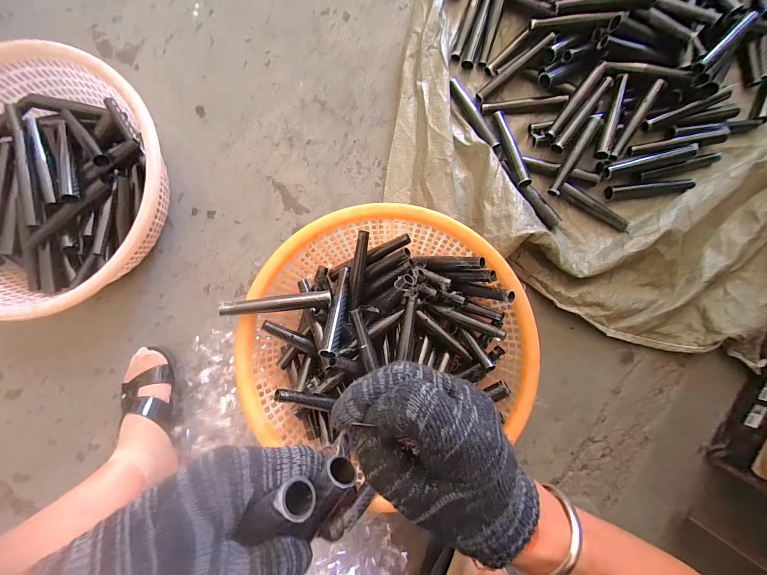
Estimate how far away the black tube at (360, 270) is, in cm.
51.8
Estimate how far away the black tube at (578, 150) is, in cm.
56.4
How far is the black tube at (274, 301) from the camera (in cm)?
46.1
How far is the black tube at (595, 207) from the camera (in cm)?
57.6
